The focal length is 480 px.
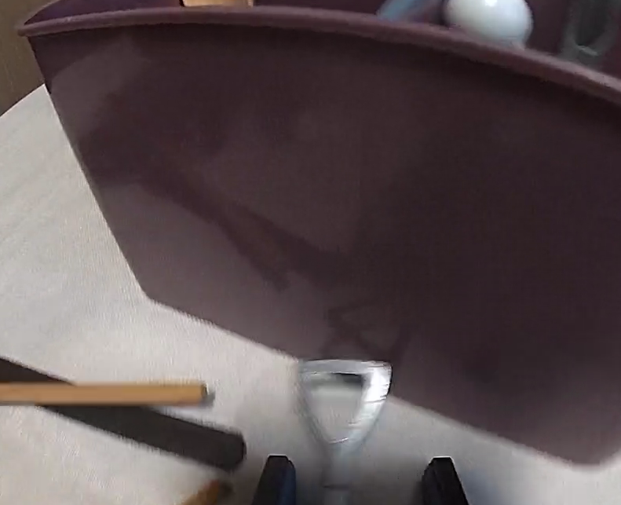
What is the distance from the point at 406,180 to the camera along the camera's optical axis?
0.256 feet

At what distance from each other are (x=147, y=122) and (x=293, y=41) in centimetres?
4.4

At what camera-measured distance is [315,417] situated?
0.428 ft

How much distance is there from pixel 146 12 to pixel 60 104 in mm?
47

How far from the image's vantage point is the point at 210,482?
11.8 centimetres

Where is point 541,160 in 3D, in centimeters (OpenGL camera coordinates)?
(3.2, 1.4, -6.3)

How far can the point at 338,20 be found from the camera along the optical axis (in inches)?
2.51

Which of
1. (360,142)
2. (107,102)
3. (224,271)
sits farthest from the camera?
(224,271)

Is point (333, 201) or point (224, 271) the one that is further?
point (224, 271)

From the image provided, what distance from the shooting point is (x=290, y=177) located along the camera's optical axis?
0.298 feet

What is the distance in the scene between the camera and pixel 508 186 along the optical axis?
69mm

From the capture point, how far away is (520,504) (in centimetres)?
10.7

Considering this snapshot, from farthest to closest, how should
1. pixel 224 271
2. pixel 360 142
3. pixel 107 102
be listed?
pixel 224 271 > pixel 107 102 > pixel 360 142

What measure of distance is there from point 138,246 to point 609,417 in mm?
139

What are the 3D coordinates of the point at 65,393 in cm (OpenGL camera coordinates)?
(-7.9, -4.1, -13.6)

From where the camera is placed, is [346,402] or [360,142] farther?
[346,402]

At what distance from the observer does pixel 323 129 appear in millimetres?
79

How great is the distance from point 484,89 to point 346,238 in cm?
4.3

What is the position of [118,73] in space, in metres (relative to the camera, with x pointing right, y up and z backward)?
(-0.040, 0.039, -0.092)

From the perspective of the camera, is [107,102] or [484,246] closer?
[484,246]

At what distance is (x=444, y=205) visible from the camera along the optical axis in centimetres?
7.8

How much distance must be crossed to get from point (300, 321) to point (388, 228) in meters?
0.048

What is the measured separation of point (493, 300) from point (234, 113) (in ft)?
0.195
